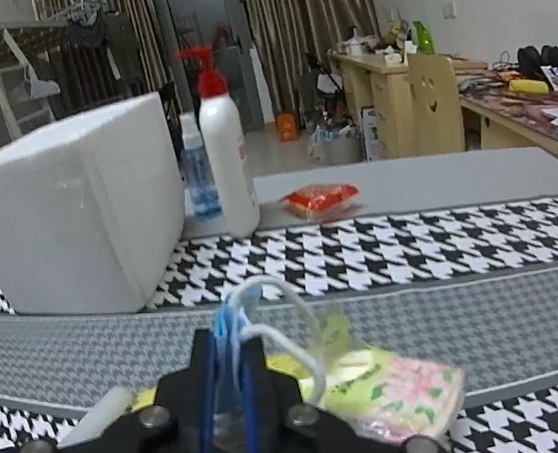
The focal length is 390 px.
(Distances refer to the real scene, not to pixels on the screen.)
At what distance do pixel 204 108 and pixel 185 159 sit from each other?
0.332 ft

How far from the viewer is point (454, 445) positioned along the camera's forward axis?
0.558 feet

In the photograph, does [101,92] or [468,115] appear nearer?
[468,115]

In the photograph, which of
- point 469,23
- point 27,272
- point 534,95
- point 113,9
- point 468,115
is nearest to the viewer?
point 27,272

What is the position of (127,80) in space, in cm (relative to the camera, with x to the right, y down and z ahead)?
(-138.9, -140.4, 328.3)

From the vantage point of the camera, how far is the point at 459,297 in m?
0.275

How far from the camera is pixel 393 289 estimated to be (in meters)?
0.301

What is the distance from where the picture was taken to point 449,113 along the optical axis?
3.343 feet

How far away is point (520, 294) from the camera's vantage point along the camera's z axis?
0.262 metres

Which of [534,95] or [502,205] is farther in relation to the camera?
[534,95]

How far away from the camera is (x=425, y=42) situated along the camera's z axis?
2246 millimetres

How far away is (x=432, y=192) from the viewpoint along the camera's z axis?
17.28 inches

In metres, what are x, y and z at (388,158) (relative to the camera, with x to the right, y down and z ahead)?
(0.604, -0.372, 2.042)

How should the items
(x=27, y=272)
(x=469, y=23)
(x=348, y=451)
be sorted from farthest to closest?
(x=469, y=23)
(x=27, y=272)
(x=348, y=451)

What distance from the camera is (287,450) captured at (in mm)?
70

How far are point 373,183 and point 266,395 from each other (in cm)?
42.8

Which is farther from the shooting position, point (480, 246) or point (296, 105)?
point (296, 105)

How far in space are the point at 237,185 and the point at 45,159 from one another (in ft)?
0.623

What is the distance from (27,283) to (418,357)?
34.3cm

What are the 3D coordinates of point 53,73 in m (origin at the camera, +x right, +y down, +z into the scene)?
(-2.366, -1.702, 3.436)

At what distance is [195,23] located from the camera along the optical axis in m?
3.535

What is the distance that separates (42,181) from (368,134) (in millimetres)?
2490

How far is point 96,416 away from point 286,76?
12.297ft
